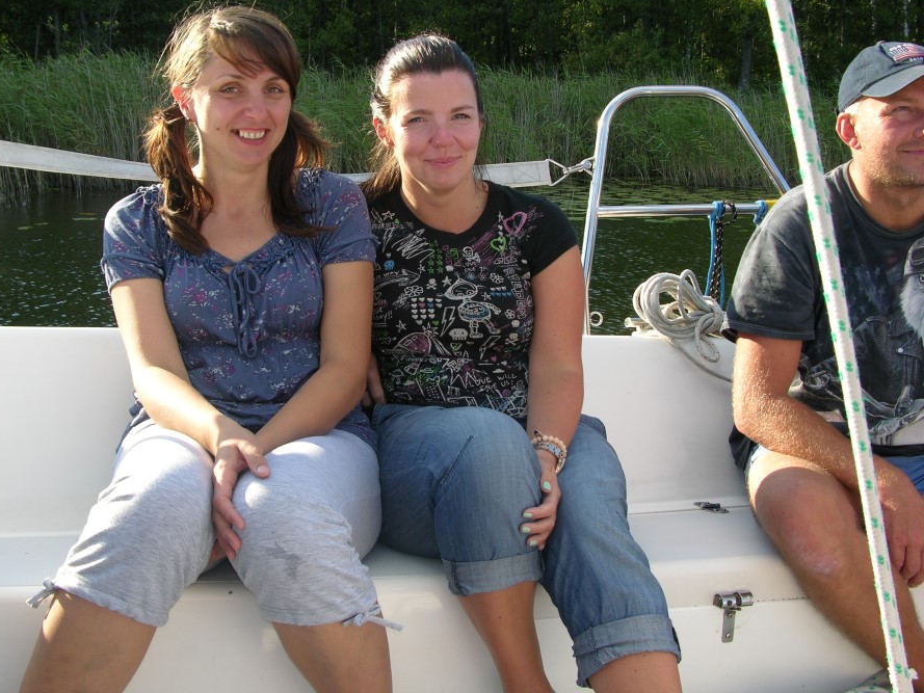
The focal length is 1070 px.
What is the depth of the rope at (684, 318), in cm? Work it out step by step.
Endpoints: (625, 320), (731, 377)
Real size ≈ 22.1 cm
Apparent size = √((731 − 625)² + (377 − 320)²) = 120 px
Depth = focal length × real size / apparent size = 1070 × 22.1 / 120 = 197.1 cm
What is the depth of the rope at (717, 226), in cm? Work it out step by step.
Endpoints: (725, 200), (711, 297)
Real size ≈ 19.4 cm
Apparent size = √((725 − 711)² + (297 − 200)²) = 98 px
Depth = focal length × real size / apparent size = 1070 × 19.4 / 98 = 211.8 cm
